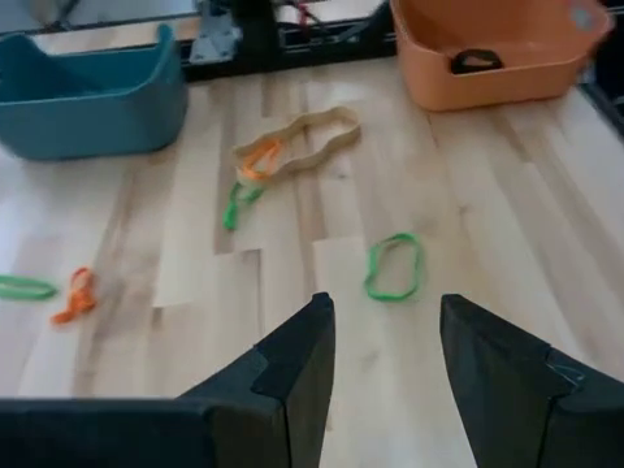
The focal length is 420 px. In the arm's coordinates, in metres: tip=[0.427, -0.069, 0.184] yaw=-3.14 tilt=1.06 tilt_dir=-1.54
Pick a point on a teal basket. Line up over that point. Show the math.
Teal basket: pixel (70, 105)
Where the gripper would land: below the picture
Error right in the picture ~ -0.272 m
Error up in the picture ~ 0.282 m
Picture right, in the arm's axes = (cos(yaw), sin(yaw)) = (cos(-3.14), sin(-3.14)) = (-1.000, -0.002)
Picture up, in the arm's axes = (-sin(yaw), cos(yaw)) = (0.002, -1.000)
Move = error right * picture right + error up * picture up = -0.272 * (-1.000, -0.002) + 0.282 * (0.002, -1.000) = (0.273, -0.281) m
Target = tip + move = (0.427, -0.069) + (0.273, -0.281) = (0.700, -0.350) m
Length of the move = sqrt(0.273**2 + (-0.281)**2) = 0.392 m
Lined up already (within 0.02 m)? 0.392 >= 0.02, so no
